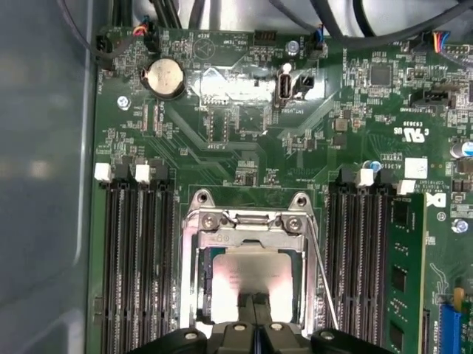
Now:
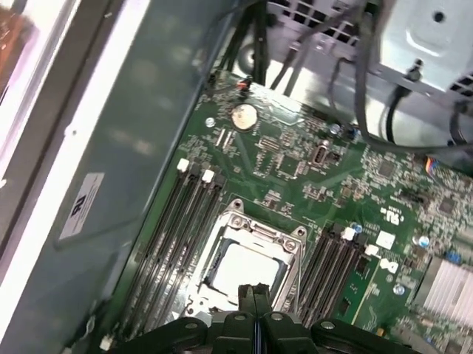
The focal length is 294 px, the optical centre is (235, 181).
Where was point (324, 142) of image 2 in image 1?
[285, 68]
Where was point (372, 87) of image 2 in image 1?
out of view
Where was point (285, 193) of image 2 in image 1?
[261, 158]
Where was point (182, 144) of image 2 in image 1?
[100, 146]
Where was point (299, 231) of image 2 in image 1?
[298, 200]
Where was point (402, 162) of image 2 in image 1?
[397, 58]
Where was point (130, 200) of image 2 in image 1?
[24, 251]
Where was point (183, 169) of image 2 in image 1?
[107, 178]
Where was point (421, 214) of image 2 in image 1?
[449, 116]
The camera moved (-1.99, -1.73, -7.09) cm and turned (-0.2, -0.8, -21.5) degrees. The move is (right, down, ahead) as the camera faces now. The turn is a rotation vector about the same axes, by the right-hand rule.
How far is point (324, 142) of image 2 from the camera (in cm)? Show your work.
Match in image 1: (285, 68)
Lens distortion: small
With the camera's turn undone = (285, 68) rotated by (0.2, 0.8, 21.5) degrees = (328, 94)
Parallax in y = 94 − 142 = -48 px
Pixels from centre = 94 − 181 = -87 px
Depth = (focal length × move down − pixels from centre × move ahead) / parallax = (294 × (-1.73) − (-87) × (-7.09)) / (-48) = (-508.62 − 616.83) / (-48) = -1125.45 / (-48) = 23.4 cm
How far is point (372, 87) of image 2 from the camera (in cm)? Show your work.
Match in image 1: out of view, so can't triangulate
Depth by eye ≈ 25.3 cm
